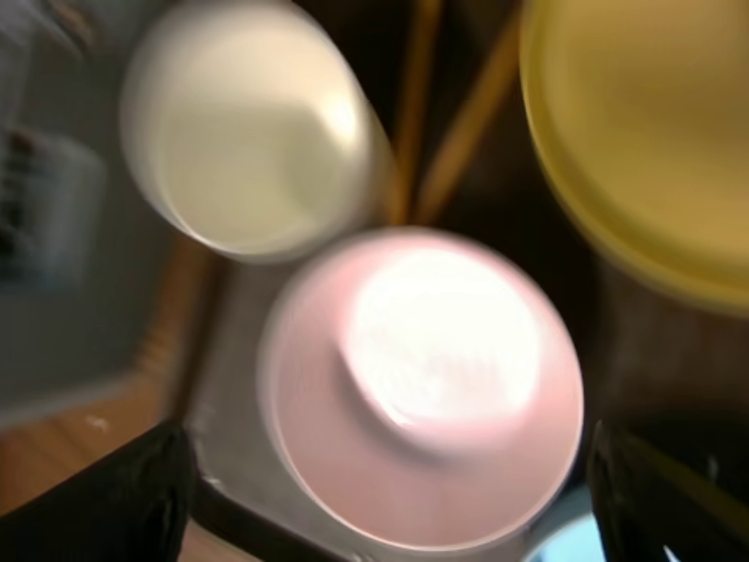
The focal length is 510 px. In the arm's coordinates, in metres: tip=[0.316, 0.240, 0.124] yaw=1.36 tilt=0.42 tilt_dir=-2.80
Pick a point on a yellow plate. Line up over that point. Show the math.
Yellow plate: pixel (707, 102)
Spot straight below the gripper: (455, 336)
Error right in the picture ≈ 0.097 m
Error up in the picture ≈ 0.097 m
Picture right, in the arm's axes = (cos(yaw), sin(yaw)) = (cos(1.36), sin(1.36)) = (0.209, 0.978)
Picture up, in the arm's axes = (-sin(yaw), cos(yaw)) = (-0.978, 0.209)
Move = error right × picture right + error up × picture up = 0.097 × (0.209, 0.978) + 0.097 × (-0.978, 0.209) = (-0.075, 0.115) m
New position = tip + move = (0.316, 0.240) + (-0.075, 0.115) = (0.241, 0.355) m
Distance to move = √((-0.075)² + 0.115²) = 0.137 m
Lined up already (within 0.02 m)? 0.137 ≥ 0.02, so no
